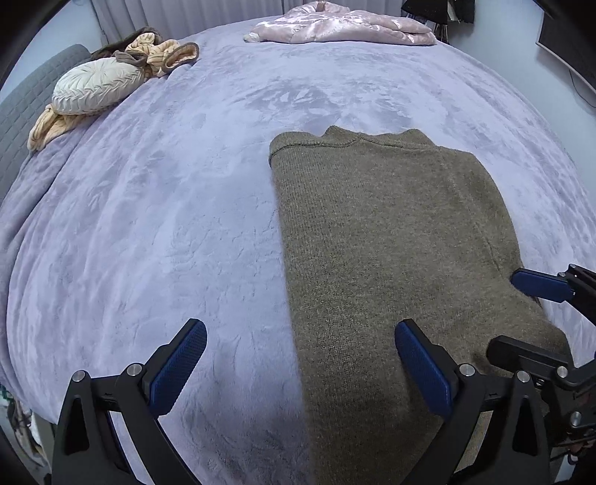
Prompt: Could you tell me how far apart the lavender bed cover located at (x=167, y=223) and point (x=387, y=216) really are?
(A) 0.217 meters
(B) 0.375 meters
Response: A

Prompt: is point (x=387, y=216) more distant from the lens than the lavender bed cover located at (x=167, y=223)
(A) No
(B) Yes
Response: A

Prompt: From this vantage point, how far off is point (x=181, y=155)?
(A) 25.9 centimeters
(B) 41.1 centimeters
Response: A

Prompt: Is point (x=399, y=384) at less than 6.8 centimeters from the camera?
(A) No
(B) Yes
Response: A

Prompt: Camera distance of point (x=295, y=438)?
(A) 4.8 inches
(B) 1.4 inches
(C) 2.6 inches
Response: A

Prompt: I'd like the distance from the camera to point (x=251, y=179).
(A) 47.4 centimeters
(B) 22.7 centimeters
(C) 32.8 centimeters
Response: B

